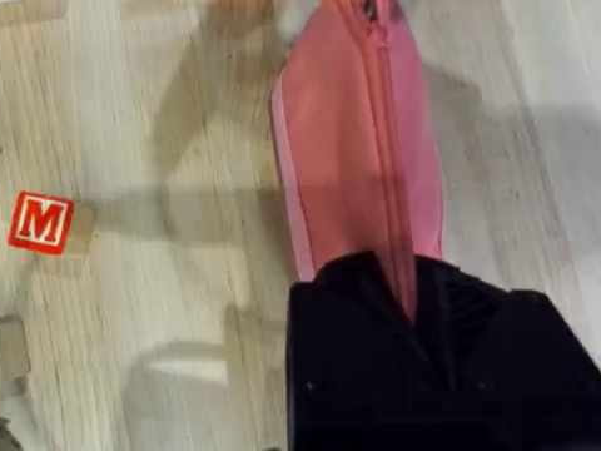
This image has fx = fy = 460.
The bag at <344, 150> is it farther from camera than pixel <90, 58>?
a) No b) Yes
Answer: a
depth from camera for pixel <55, 162>
a) 22.0 in b) 47.0 in c) 100.4 in d) 10.3 in
Answer: d
So how far away from us is pixel <194, 138> in this picture?
a) 22.3 in b) 46.9 in c) 10.6 in
Answer: c
